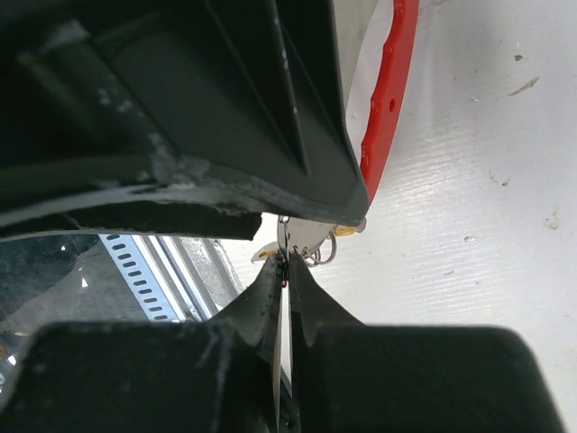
From the camera's viewpoint, the closer of the point at x=129, y=288 and the point at x=562, y=95 is the point at x=562, y=95.
From the camera's viewpoint, the closer of the point at x=410, y=216 and the point at x=325, y=301 is the point at x=325, y=301.
From the camera's viewpoint, the closer of the point at x=449, y=191 and the point at x=380, y=90 is the point at x=380, y=90.
Measured from the camera, the point at x=536, y=18 is 18.2cm away.
The real-world distance between the point at x=536, y=18 and the point at x=325, y=301 is approximately 19.6cm.
